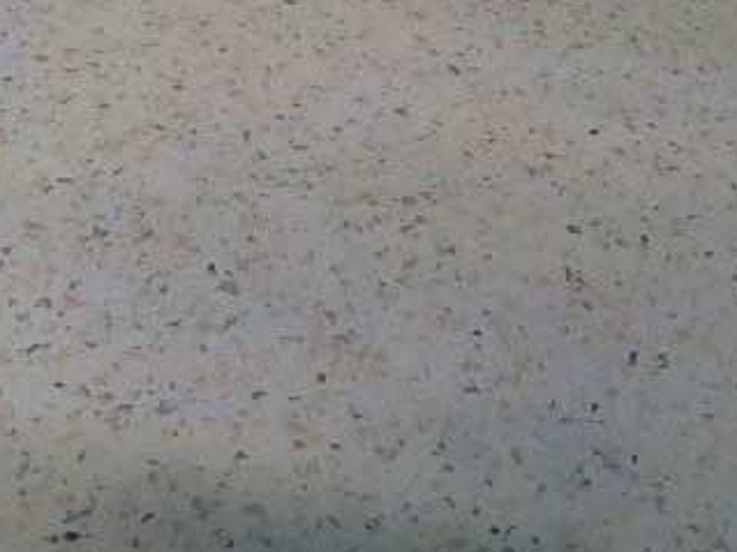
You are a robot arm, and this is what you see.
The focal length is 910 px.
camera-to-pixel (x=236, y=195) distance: 23.3cm
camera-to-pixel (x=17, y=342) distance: 19.5cm
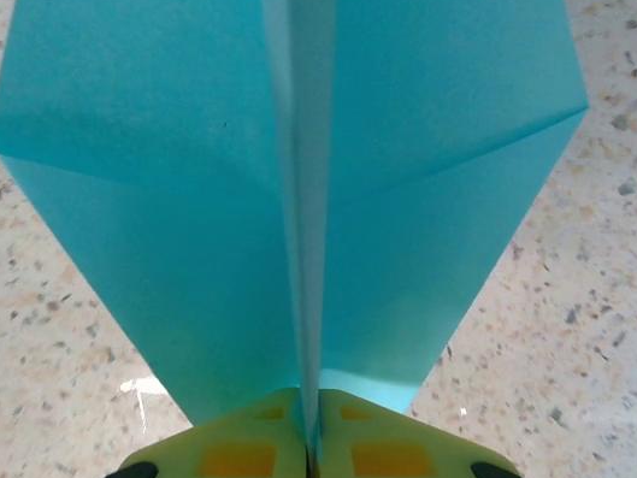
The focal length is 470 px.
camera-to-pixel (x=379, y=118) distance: 9.5cm
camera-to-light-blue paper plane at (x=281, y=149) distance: 9.4cm
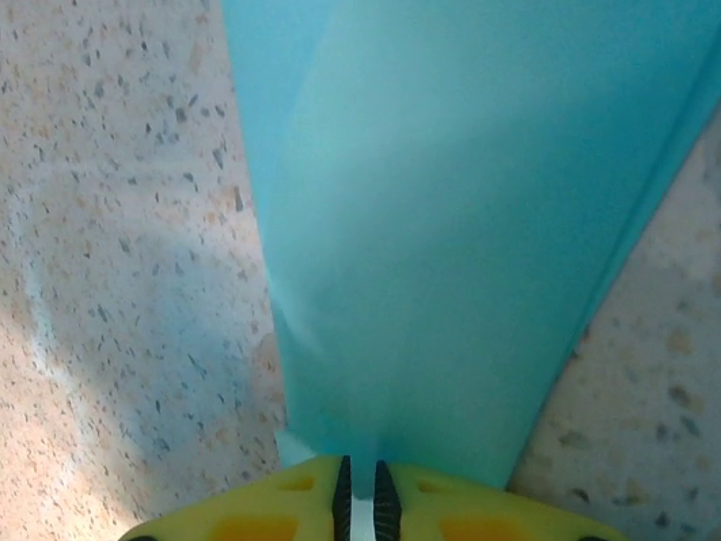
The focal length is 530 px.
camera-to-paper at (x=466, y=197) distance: 7.1cm
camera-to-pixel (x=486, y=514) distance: 6.8cm
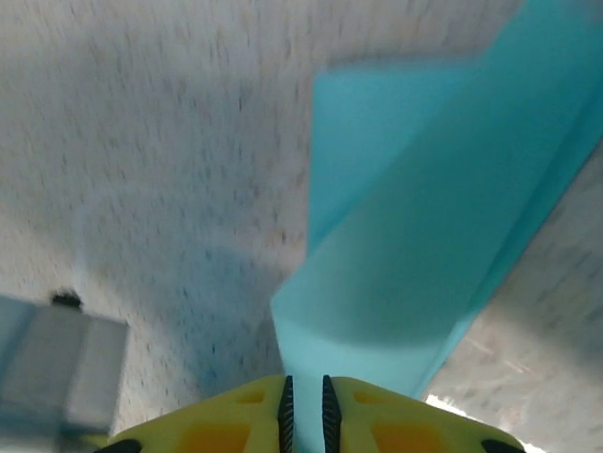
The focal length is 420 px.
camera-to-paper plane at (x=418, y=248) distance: 11.8cm
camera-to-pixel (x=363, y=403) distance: 7.4cm
